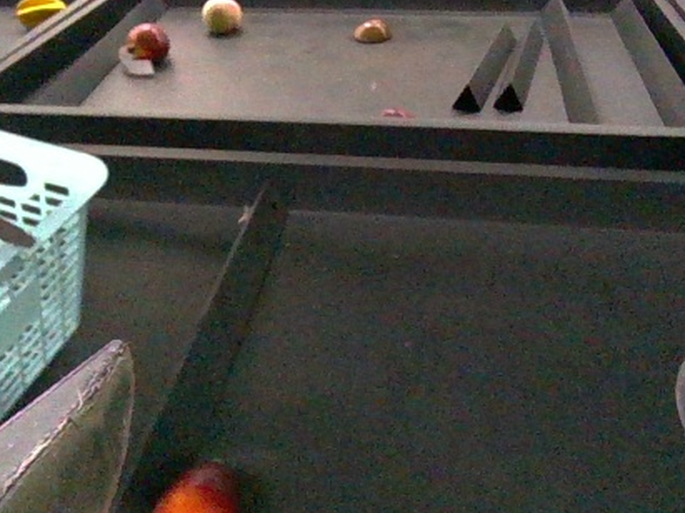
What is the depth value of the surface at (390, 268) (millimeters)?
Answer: ~773 mm
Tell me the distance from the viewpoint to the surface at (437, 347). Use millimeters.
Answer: ~669 mm
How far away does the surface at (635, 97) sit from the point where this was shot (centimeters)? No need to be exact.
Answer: ~108 cm
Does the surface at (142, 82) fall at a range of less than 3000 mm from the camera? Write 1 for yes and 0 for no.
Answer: 1
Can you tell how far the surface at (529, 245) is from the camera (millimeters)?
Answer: ~798 mm
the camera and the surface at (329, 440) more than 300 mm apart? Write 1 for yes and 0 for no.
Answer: 1
